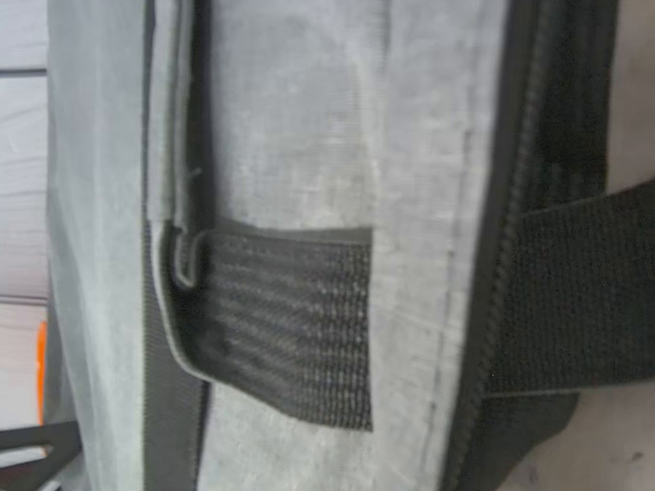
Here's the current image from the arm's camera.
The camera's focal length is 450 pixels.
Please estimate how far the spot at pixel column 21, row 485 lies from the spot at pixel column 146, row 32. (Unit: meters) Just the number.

0.26

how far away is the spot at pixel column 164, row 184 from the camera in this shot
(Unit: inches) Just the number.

4

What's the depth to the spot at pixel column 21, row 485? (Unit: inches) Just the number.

11

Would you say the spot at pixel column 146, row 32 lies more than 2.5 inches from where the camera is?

yes

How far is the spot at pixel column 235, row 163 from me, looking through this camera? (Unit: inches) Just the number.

4

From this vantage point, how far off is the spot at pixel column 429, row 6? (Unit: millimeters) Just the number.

57

